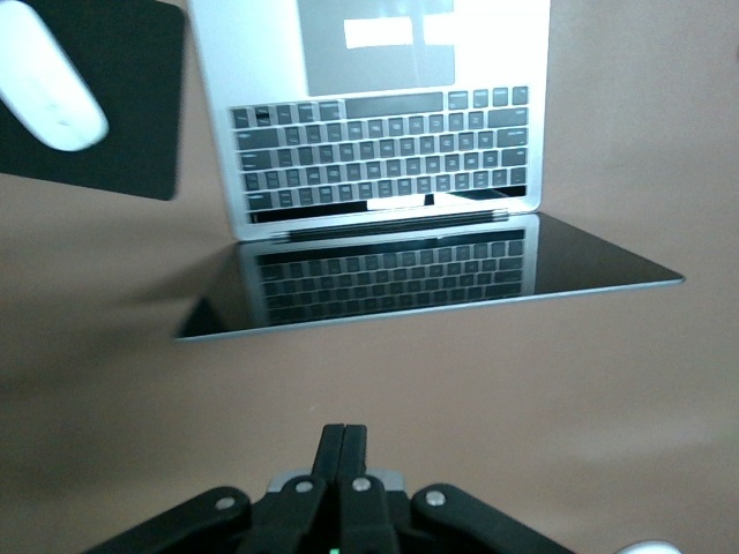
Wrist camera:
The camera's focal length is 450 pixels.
Is the laptop @ (381, 162) nearer the camera than the surface at (650, 257), or is it the reverse? Answer in JSON.
Answer: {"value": "laptop @ (381, 162)"}
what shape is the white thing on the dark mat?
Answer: it's a long, smooth oval.
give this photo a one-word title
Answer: workspace
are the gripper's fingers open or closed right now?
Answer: they look closed
